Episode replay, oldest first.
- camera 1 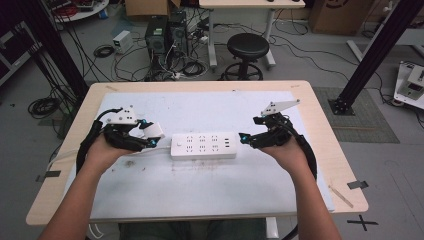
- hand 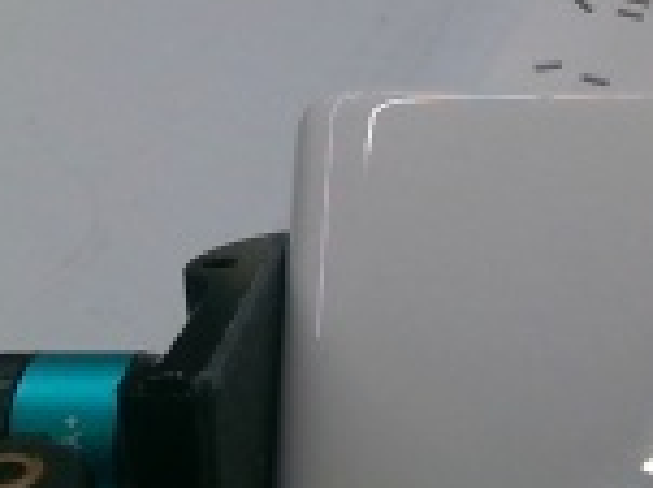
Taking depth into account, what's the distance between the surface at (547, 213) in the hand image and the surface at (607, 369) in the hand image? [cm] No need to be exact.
2 centimetres

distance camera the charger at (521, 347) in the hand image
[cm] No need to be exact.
9 centimetres

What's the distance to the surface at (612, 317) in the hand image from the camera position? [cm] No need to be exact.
9 centimetres

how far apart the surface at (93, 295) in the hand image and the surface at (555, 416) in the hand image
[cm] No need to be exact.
21 centimetres

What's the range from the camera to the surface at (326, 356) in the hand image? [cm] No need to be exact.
10 centimetres

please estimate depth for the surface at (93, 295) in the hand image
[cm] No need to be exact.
28 centimetres

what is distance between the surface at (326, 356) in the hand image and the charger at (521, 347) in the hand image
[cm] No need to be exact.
2 centimetres

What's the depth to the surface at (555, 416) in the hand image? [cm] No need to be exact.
9 centimetres

